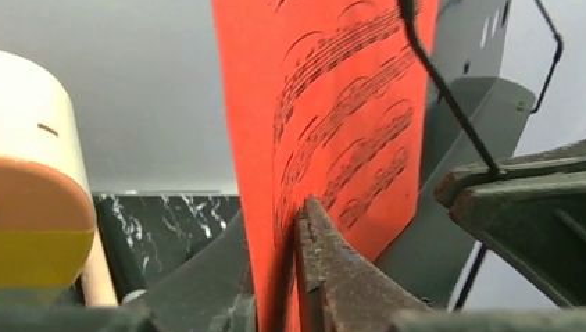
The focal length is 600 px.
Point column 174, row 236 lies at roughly 87.3 centimeters from the camera.
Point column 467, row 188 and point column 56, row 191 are 42.5 centimeters apart.
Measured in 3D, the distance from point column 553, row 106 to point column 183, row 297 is 94.5 centimeters.
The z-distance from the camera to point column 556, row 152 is 21.0 centimeters.
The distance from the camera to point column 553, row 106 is 92.4 centimeters.
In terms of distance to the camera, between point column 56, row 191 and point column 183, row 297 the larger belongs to point column 56, row 191.
